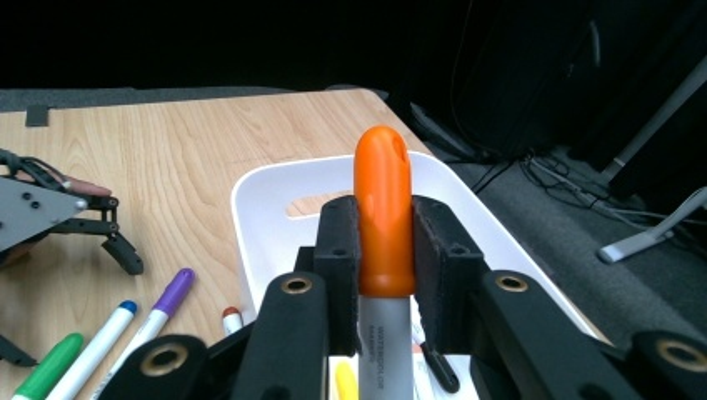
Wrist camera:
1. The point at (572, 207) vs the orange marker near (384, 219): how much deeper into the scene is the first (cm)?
approximately 158.0 centimetres
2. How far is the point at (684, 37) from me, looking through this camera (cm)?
approximately 154.6 centimetres
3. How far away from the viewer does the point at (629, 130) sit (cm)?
approximately 179.3 centimetres
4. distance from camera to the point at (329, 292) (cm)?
approximately 7.5 centimetres
